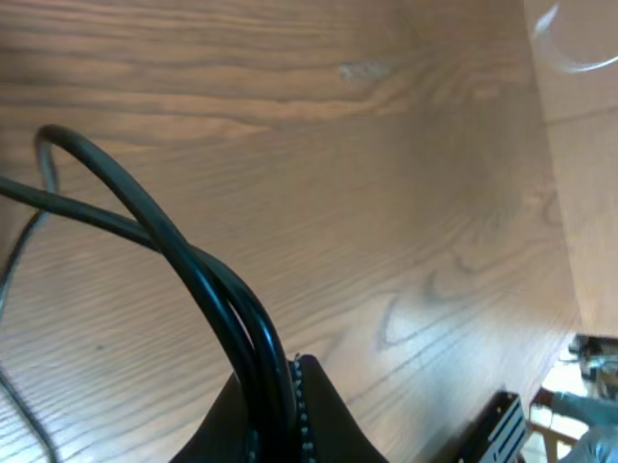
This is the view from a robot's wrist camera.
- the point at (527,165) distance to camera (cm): 69.9
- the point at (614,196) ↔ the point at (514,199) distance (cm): 22.8
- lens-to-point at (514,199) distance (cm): 65.1
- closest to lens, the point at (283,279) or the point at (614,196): point at (283,279)
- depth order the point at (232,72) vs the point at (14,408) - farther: point at (232,72)
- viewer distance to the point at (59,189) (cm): 22.0
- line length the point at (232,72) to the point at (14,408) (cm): 25.1
